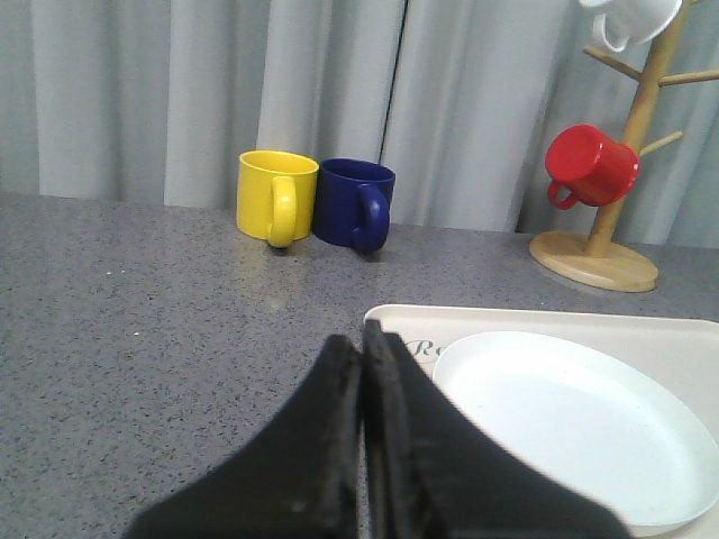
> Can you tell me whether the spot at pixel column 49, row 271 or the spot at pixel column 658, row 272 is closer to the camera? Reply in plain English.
From the camera's viewpoint, the closer of the spot at pixel column 49, row 271 and the spot at pixel column 658, row 272 is the spot at pixel column 49, row 271.
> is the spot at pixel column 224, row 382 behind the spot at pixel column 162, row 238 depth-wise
No
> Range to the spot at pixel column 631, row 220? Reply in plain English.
Along the camera's viewing axis, the spot at pixel column 631, row 220 is 784 mm out.
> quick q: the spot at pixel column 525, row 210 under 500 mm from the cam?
No
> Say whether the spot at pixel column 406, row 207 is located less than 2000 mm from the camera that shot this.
Yes
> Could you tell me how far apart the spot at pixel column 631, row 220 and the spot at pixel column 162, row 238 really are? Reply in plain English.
In the real scene, the spot at pixel column 631, row 220 and the spot at pixel column 162, row 238 are separated by 626 mm, point to point.
